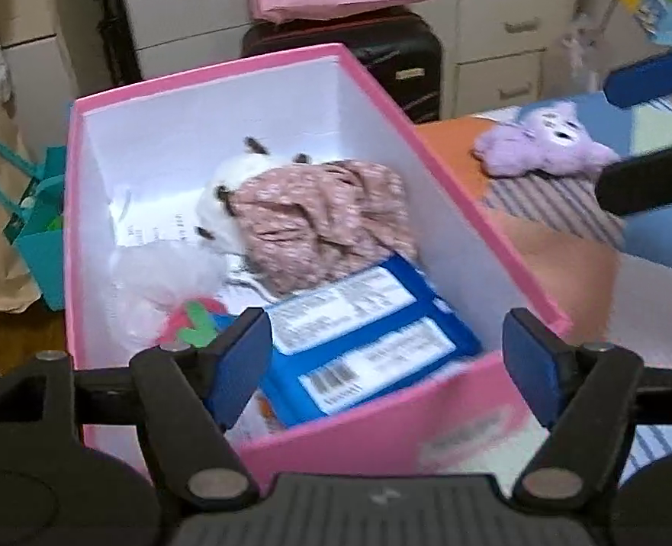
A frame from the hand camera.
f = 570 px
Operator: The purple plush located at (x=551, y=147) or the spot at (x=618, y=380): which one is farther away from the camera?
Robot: the purple plush located at (x=551, y=147)
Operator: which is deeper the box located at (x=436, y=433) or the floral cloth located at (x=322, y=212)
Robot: the floral cloth
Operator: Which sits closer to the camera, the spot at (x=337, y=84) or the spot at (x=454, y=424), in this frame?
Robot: the spot at (x=454, y=424)
